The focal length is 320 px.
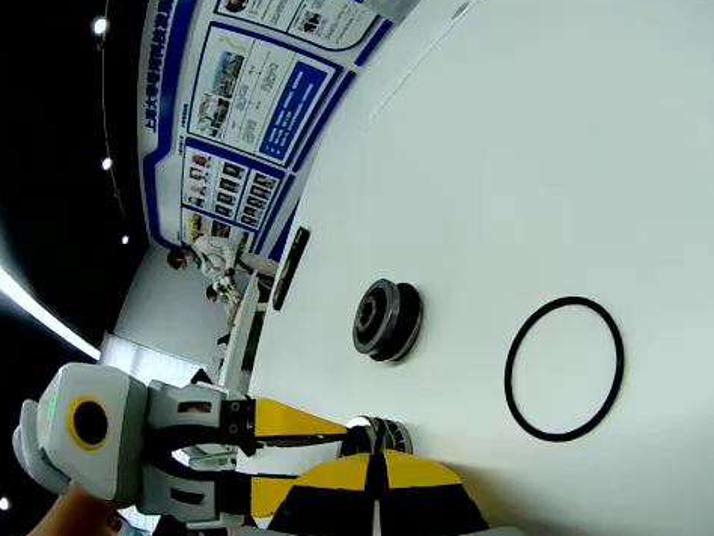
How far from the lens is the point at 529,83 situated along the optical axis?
0.454 ft

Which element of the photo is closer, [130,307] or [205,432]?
[205,432]

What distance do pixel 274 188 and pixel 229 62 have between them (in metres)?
1.407

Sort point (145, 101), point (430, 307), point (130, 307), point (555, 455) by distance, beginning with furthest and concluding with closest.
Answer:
point (130, 307) > point (145, 101) > point (430, 307) > point (555, 455)

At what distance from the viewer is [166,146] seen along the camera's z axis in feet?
8.515

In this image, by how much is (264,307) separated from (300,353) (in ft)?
6.143

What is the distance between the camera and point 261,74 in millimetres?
2010

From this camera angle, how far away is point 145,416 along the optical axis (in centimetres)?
14.6

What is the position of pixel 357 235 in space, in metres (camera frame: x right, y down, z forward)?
(0.001, -0.031, 0.305)

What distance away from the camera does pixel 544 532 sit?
2.12 inches

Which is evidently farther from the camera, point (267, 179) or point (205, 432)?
point (267, 179)

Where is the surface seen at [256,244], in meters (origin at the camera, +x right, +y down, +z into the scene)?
(-1.252, -0.309, 3.859)

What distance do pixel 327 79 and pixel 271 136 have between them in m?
0.741

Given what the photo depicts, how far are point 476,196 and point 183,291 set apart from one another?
4581 mm

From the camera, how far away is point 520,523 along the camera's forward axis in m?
0.062

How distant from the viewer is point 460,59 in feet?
0.799

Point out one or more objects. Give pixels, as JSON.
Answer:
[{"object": "loose ring", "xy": [508, 377]}]

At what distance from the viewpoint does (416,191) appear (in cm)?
22.0
